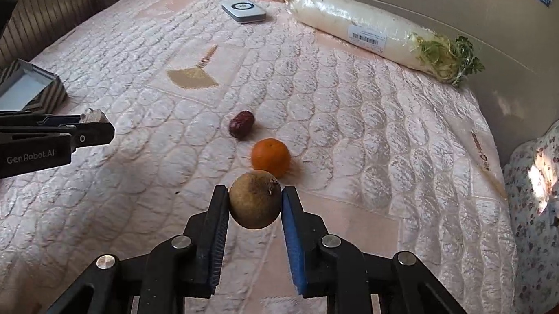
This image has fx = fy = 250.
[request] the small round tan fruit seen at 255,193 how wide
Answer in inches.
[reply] 0.9 inches
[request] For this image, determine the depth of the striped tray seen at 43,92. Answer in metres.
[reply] 0.238 metres
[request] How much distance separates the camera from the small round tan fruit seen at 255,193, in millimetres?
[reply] 109 millimetres
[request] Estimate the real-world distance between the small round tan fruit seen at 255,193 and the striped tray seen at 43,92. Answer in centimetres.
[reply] 30.5 centimetres
